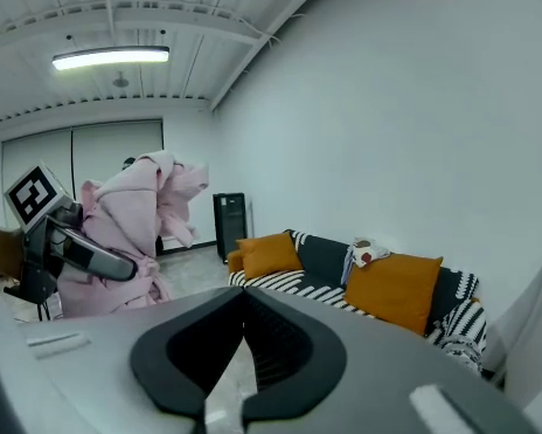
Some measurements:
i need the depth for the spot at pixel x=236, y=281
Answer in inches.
58.3 inches

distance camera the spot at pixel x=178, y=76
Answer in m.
1.926 metres

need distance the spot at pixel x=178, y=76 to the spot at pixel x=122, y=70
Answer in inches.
32.0 inches

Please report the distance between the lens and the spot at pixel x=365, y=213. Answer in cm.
116.3 centimetres

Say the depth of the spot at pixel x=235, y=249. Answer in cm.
249.1 centimetres

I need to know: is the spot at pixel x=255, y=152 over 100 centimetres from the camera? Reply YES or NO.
YES

